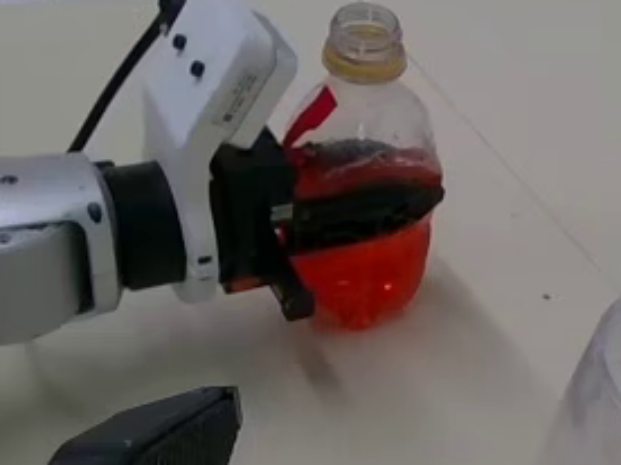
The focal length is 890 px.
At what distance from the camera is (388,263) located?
390 millimetres

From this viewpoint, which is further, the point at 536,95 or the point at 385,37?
the point at 536,95

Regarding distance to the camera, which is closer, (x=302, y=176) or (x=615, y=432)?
(x=615, y=432)

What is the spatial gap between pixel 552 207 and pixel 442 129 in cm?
10.0

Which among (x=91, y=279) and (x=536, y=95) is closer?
(x=91, y=279)

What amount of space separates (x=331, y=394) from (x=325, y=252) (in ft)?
0.21

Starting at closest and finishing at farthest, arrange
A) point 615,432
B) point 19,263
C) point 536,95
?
1. point 615,432
2. point 19,263
3. point 536,95

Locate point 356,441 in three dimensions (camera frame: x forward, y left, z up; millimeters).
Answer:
(361, -19, -87)

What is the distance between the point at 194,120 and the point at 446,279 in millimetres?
182

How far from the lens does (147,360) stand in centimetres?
40.0

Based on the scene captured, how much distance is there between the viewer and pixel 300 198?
35.0 centimetres

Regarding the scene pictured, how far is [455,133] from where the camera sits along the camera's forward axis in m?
0.56

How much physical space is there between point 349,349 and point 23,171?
0.16 metres

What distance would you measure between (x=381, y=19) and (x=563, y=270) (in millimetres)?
167

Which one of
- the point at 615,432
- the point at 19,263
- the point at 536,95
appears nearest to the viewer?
the point at 615,432

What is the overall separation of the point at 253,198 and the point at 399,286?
0.10 m

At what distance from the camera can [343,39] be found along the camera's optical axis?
36.2 cm

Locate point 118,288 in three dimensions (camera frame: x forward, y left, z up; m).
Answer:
(0.340, 0.070, -0.022)

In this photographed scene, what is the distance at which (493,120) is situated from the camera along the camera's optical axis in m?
0.57

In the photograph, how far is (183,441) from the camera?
8.8 centimetres

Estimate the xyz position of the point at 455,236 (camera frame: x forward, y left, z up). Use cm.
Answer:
(47.1, -7.8, -0.3)

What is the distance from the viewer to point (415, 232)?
1.277ft

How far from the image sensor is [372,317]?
0.41 m
